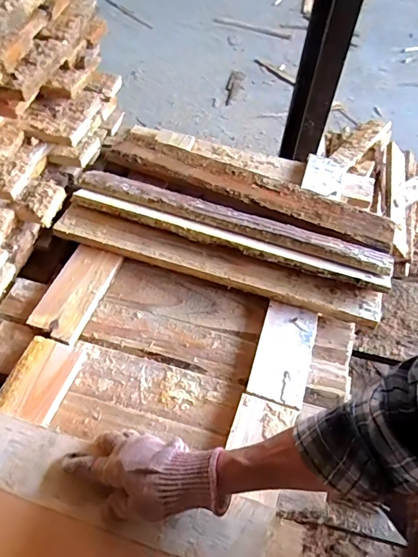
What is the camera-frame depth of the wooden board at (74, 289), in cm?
65.8
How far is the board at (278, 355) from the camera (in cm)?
61.8
